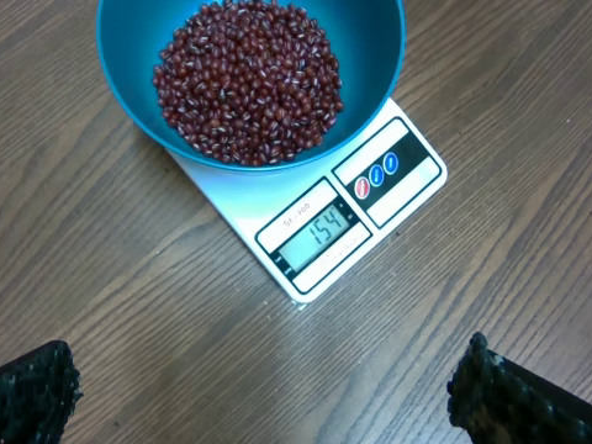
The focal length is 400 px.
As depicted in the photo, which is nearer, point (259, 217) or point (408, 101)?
point (259, 217)

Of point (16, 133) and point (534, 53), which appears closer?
point (16, 133)

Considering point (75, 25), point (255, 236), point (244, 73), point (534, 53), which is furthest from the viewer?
point (534, 53)

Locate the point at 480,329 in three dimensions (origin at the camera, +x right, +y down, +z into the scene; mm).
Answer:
(137, 81, 306)

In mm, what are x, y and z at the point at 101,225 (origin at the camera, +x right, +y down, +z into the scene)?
(-144, 2, 288)

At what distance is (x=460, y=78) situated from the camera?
33.7 centimetres

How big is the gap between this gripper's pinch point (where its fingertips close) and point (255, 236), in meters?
0.187

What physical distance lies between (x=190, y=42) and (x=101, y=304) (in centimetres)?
19.2

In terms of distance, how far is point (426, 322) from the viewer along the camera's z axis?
302 mm

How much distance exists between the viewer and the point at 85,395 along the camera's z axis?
0.268 meters

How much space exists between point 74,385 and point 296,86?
0.712 feet

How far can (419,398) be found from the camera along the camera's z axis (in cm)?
29.3

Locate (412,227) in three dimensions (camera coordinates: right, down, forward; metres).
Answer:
(0.089, 0.004, 0.313)

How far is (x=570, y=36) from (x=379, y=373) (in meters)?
0.326

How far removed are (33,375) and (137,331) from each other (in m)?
0.216

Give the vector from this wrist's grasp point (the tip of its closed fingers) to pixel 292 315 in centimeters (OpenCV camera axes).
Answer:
(0.4, 3.4, 19.7)

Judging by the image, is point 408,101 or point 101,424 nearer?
point 101,424

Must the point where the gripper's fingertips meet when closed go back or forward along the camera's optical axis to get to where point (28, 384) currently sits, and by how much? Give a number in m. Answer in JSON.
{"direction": "back", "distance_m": 0.019}

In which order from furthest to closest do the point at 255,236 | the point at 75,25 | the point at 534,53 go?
the point at 534,53 > the point at 75,25 > the point at 255,236

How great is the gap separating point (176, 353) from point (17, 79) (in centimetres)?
24.5

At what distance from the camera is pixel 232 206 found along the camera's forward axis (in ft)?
0.916

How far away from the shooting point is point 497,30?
348 mm

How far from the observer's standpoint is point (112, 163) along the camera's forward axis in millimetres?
296

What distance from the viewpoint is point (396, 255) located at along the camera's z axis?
30.8 centimetres

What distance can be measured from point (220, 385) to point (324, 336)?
0.082 m

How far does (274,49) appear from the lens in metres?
0.266

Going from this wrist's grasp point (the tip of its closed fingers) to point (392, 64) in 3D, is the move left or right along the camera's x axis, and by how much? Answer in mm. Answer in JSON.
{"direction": "right", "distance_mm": 60}
